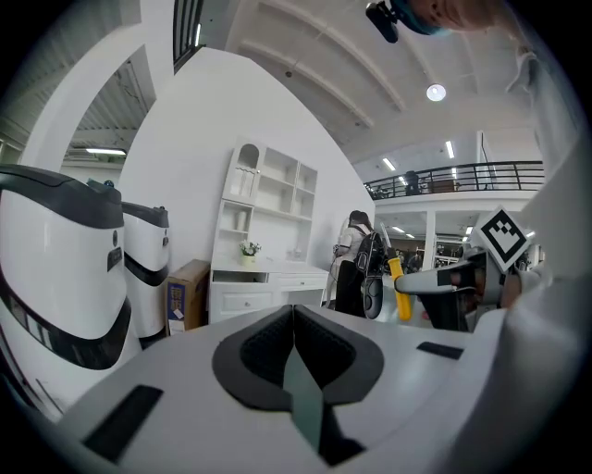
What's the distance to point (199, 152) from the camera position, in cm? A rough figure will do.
about 114 centimeters
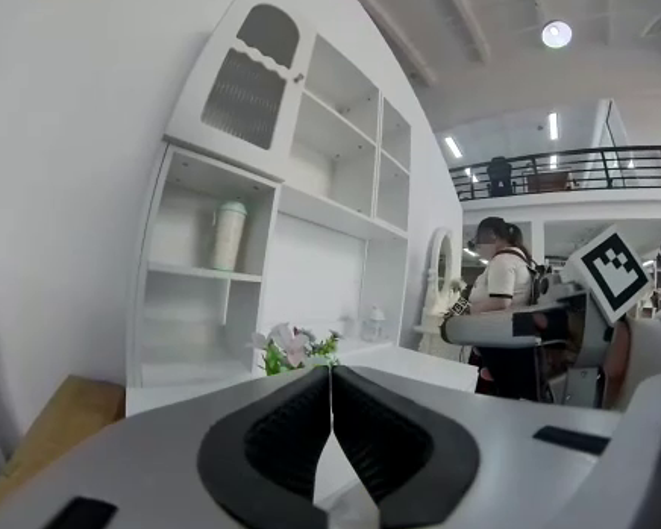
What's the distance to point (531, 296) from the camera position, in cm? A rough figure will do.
about 81 centimeters
